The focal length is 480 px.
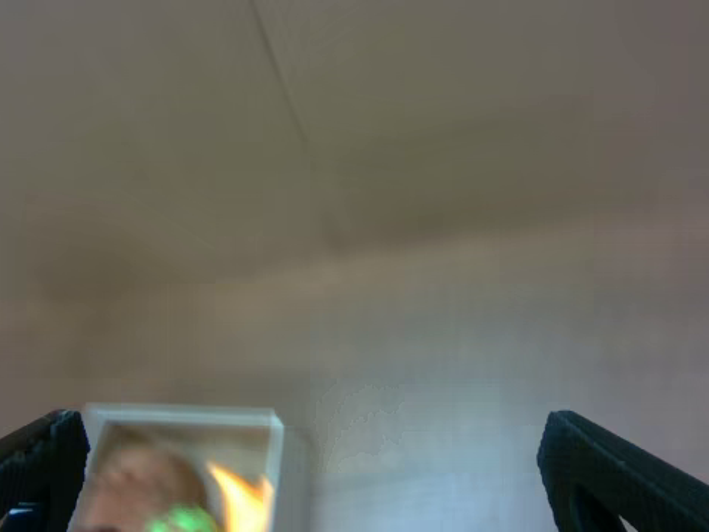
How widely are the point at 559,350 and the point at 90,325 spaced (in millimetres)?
578

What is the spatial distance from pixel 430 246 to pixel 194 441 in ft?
1.136

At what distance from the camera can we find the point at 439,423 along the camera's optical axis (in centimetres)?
47.7

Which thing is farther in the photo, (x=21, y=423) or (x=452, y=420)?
(x=21, y=423)

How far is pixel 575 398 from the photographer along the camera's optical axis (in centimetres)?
47.0

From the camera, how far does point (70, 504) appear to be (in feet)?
0.281

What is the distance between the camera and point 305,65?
15.26 inches

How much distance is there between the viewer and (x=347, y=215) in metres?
0.545

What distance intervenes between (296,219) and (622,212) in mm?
367

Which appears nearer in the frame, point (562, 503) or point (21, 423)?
point (562, 503)

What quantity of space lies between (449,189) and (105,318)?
0.481 m

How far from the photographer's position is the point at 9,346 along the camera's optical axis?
63.3 centimetres

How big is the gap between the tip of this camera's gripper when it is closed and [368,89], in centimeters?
36.8

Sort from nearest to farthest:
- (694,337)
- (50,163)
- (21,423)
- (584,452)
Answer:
(584,452)
(50,163)
(694,337)
(21,423)

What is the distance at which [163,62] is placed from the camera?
373mm

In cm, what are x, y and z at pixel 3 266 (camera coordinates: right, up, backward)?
(-46.3, -0.1, -58.5)

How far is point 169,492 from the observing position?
0.401 metres

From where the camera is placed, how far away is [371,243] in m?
0.590

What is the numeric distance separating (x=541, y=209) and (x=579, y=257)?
0.067 meters

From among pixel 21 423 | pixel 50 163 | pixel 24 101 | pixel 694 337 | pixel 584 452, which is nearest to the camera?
pixel 584 452

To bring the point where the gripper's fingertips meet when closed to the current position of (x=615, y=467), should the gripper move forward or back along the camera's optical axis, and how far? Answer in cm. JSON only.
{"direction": "back", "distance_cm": 1.8}

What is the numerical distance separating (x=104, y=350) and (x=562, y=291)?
55.8 centimetres

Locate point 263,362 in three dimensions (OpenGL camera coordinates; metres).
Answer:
(-0.106, -0.112, -0.548)

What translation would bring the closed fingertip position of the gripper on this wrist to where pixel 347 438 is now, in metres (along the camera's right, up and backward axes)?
(0.002, -0.139, -0.390)

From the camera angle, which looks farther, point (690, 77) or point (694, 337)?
point (694, 337)

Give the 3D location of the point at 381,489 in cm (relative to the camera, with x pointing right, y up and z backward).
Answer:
(2.5, -20.9, -45.3)

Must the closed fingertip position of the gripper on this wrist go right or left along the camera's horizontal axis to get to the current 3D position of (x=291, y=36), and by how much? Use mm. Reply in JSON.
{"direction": "left", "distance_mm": 39}
